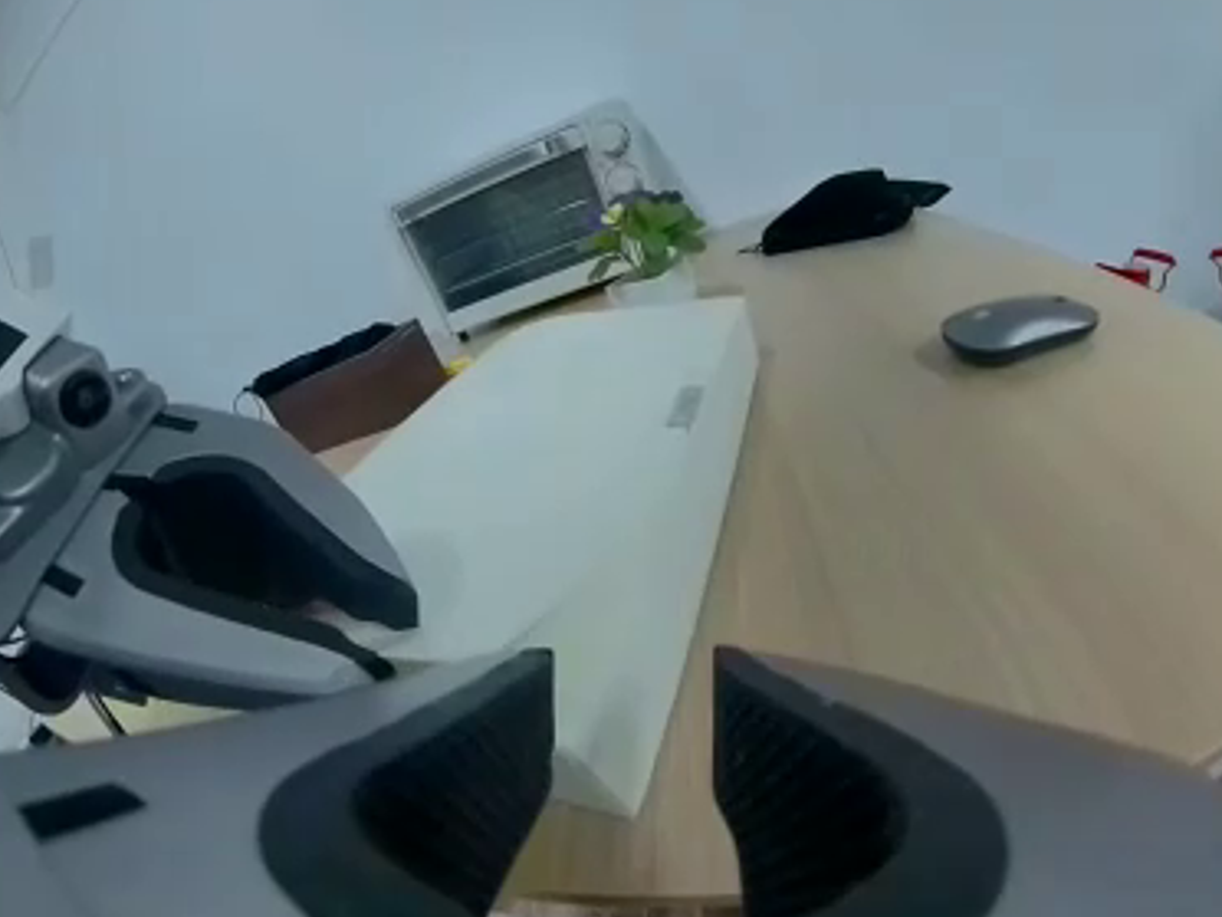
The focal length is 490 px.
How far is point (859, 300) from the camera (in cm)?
41.8
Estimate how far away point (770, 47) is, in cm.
77.3
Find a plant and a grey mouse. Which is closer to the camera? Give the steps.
Plant: at (652, 231), depth ≈ 43.1 cm
Grey mouse: at (1010, 330), depth ≈ 25.6 cm
Compare the depths: 25.6 < 43.1
Closer: grey mouse
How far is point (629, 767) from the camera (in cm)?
13.1
